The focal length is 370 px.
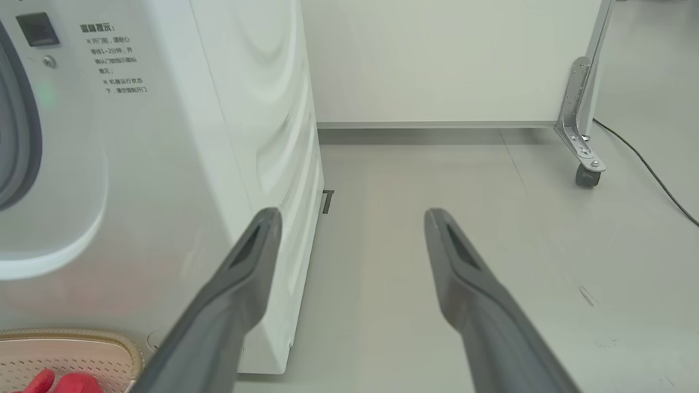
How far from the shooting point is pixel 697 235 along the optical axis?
27.24 inches

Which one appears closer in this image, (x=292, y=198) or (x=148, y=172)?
(x=148, y=172)

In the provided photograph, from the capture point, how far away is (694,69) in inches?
54.24

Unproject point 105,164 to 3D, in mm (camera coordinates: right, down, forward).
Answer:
(-194, -25, 281)

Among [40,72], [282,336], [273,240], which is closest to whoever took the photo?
[273,240]

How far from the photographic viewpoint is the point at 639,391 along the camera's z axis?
0.47 meters

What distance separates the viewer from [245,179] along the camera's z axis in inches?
14.35

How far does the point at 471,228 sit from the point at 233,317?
73.0 cm

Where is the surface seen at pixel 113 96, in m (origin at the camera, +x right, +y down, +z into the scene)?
(-0.164, -0.069, 0.247)

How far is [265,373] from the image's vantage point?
20.49 inches

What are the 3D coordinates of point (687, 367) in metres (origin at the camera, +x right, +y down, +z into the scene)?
(0.469, 0.237, 0.494)

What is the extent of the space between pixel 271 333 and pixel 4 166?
31.5 centimetres

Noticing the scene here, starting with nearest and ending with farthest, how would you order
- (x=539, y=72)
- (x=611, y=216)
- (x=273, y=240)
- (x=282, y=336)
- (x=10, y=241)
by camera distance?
(x=273, y=240) → (x=10, y=241) → (x=282, y=336) → (x=611, y=216) → (x=539, y=72)

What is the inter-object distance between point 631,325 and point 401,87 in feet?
2.15

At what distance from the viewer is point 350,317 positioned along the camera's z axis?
59.4 centimetres

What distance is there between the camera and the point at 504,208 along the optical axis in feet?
2.60

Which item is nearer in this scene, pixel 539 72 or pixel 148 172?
pixel 148 172

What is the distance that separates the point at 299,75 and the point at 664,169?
87.8 cm

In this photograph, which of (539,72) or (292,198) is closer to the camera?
(292,198)

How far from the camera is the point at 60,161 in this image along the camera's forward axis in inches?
12.07

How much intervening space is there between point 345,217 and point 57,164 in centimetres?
55.7

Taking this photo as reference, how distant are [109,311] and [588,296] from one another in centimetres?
70.2

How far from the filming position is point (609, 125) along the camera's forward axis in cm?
107.0
